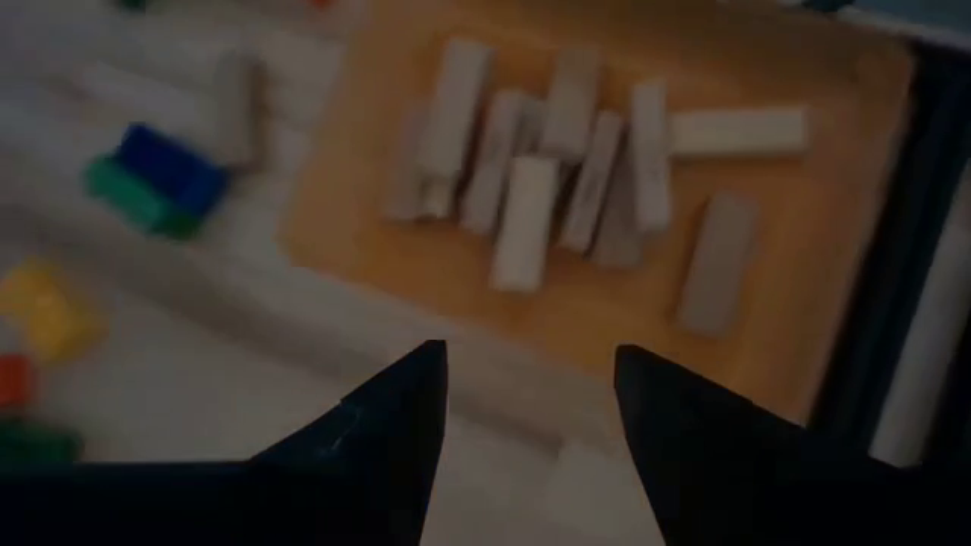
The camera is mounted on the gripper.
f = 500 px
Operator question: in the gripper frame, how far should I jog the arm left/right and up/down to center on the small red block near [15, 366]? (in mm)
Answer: Left 326mm, then down 115mm
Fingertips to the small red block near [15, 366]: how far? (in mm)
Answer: 393mm
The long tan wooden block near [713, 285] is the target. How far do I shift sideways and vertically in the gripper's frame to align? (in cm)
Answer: Right 10.8cm, then down 4.1cm
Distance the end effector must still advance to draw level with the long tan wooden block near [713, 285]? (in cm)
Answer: 14.7cm
